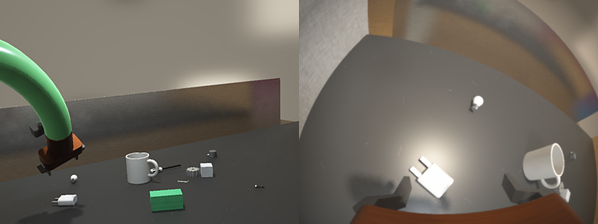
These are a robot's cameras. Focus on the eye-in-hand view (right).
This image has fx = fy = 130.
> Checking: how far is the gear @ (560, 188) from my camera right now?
23.5 centimetres
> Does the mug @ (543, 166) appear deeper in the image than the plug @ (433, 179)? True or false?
true
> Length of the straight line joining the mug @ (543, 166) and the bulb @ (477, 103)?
19.6 centimetres
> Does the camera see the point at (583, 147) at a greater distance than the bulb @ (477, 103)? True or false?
true
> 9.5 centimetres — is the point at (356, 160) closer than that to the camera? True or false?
false
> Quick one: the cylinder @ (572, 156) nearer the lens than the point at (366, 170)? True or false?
false
